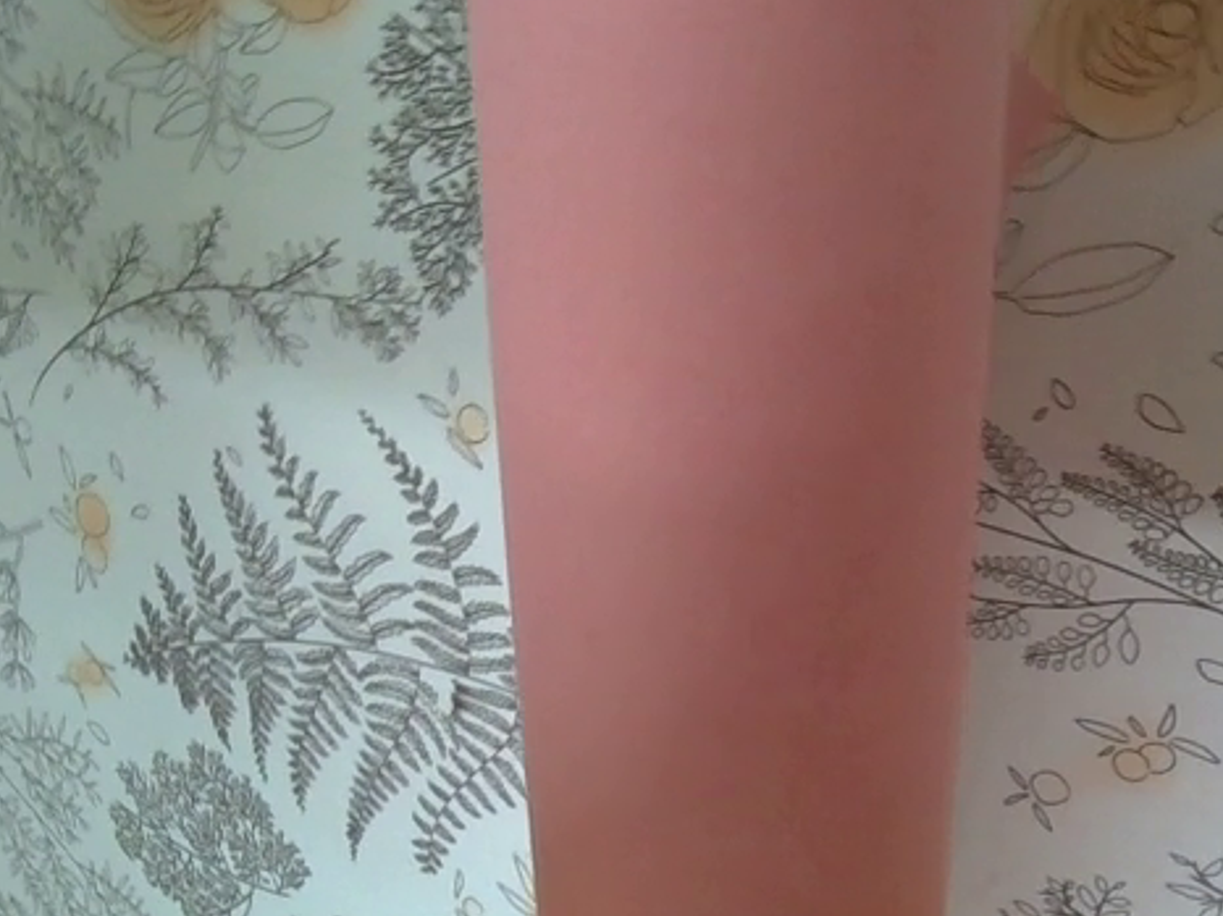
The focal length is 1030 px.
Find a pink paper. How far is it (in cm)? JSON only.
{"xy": [744, 174], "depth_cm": 5.9}
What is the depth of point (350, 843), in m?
0.236
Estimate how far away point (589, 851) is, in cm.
7.3
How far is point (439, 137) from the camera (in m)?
0.180
